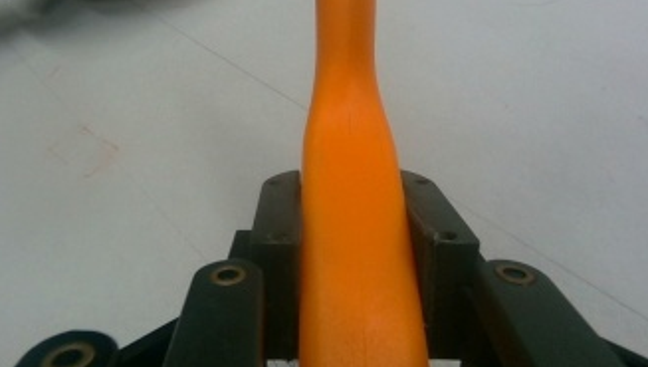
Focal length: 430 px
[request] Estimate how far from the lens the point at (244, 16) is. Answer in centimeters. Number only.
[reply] 29.4
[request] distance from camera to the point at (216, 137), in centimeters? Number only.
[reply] 23.0
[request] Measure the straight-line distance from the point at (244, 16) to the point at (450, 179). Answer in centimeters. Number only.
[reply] 18.8
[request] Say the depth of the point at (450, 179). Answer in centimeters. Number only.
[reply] 19.3
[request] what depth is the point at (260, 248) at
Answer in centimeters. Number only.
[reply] 7.7
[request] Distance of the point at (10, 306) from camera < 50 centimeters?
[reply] Yes.
